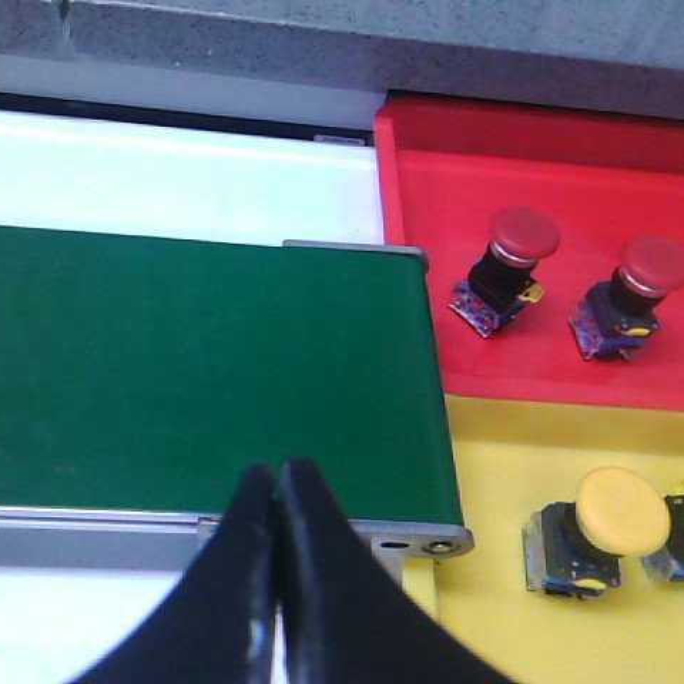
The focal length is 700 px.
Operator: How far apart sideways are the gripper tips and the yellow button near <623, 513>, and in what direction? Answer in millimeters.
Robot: 137 mm to the right, more or less.
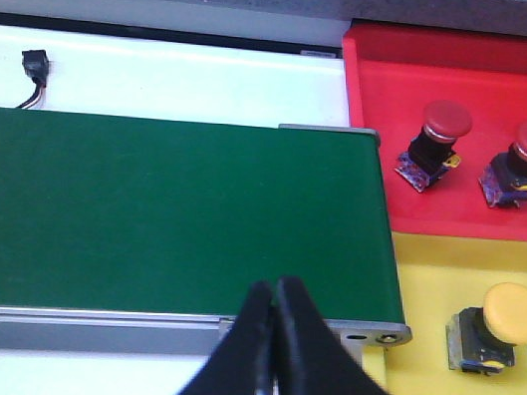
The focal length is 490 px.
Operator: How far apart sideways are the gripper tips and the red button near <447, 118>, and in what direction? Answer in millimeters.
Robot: 130 mm to the right, more or less.
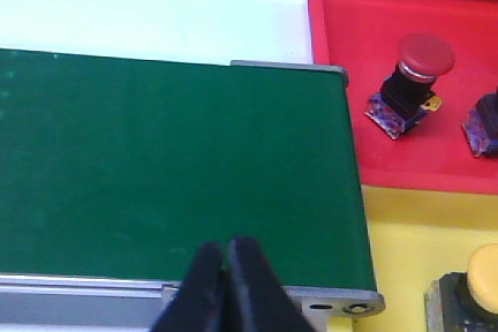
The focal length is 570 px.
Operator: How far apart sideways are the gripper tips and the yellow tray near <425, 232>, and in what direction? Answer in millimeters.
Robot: 132 mm to the right, more or less.
